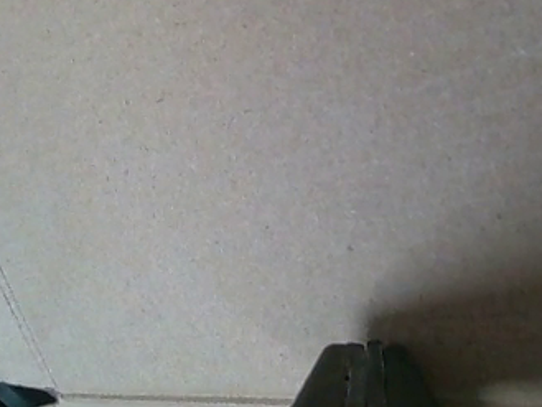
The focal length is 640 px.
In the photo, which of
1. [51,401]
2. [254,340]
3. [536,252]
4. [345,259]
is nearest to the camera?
[536,252]

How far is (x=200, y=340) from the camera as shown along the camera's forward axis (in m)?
0.125

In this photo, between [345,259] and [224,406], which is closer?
[345,259]

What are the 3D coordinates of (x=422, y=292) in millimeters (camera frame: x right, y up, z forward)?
(21, -12, 87)

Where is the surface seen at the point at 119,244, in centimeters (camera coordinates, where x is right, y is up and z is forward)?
(-2.9, -0.8, 13.2)

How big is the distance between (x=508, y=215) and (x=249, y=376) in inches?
2.45

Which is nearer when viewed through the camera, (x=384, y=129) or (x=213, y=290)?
(x=384, y=129)

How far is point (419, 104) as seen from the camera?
7.7cm

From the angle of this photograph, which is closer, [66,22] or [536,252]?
[536,252]

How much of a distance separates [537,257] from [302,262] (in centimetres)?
3.8

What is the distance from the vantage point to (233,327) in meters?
0.117

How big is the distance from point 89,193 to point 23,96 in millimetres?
25

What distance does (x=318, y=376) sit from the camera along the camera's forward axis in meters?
0.083

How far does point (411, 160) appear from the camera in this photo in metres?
0.081

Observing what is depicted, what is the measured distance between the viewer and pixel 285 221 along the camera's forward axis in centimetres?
9.9

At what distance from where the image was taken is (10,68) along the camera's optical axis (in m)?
0.136

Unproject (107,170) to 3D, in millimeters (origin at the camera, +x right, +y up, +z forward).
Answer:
(-30, 6, 126)

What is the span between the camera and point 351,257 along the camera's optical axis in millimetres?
93

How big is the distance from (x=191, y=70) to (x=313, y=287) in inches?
1.52

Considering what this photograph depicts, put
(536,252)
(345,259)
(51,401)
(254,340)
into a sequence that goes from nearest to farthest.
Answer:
(536,252) → (345,259) → (254,340) → (51,401)

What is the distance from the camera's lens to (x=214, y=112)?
101mm

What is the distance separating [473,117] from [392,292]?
29 mm
